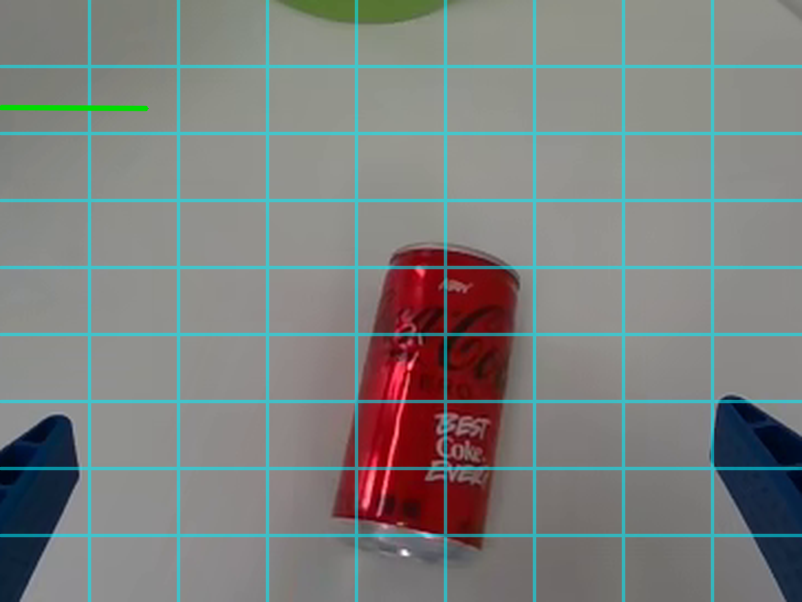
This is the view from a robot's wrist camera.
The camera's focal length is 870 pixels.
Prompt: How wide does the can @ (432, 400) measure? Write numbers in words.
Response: Five centimetres.

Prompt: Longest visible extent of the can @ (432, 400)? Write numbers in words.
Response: Ten centimetres.

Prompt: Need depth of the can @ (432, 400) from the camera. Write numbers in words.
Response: Twenty-nine centimetres.

